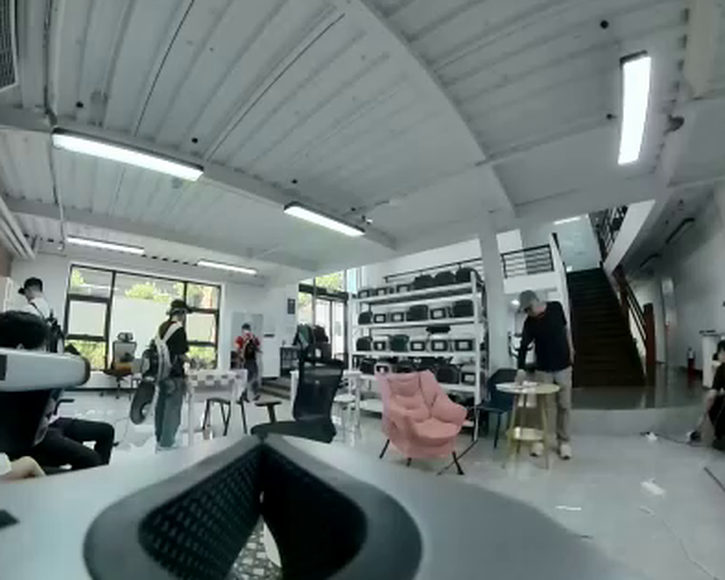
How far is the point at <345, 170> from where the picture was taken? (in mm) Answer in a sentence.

In camera coordinates, the point at <345, 170> has a depth of 2835 millimeters.

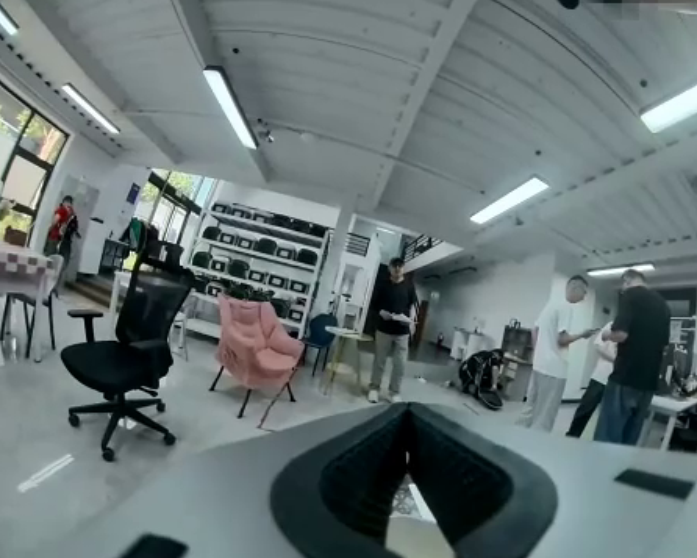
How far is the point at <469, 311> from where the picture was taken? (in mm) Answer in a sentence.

In camera coordinates, the point at <469, 311> has a depth of 4698 millimeters.

